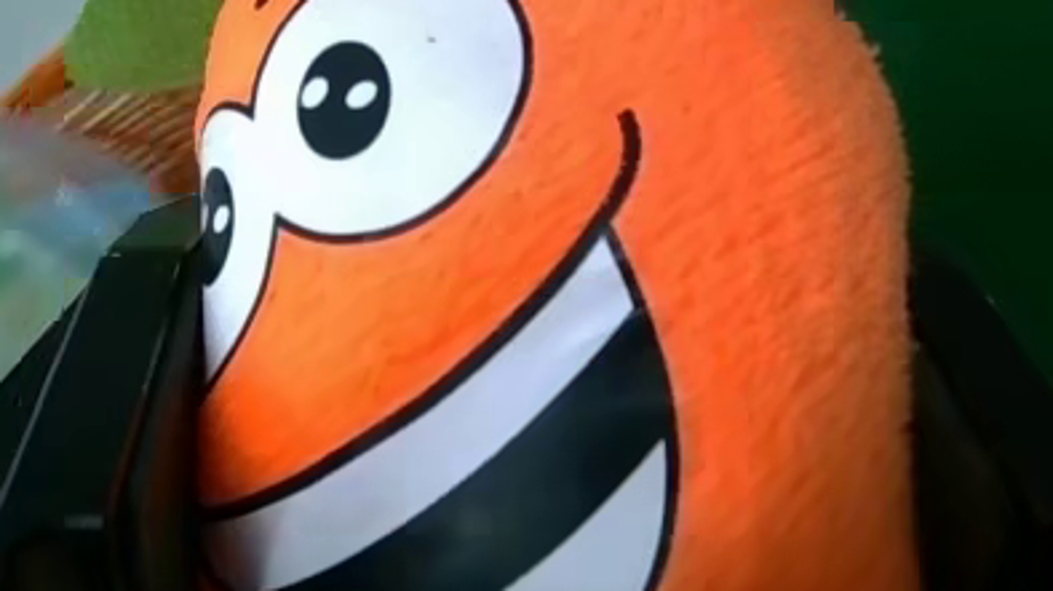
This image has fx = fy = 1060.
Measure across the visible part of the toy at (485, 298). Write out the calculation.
Physical size ~ 4.9 cm
Edge pixels: (204, 315), (903, 274)
Size in pixels = sqrt((903 - 204)**2 + (315 - 274)**2) = 700 px
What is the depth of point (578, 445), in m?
0.06
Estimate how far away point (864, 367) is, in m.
0.06
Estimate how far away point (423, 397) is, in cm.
6.9
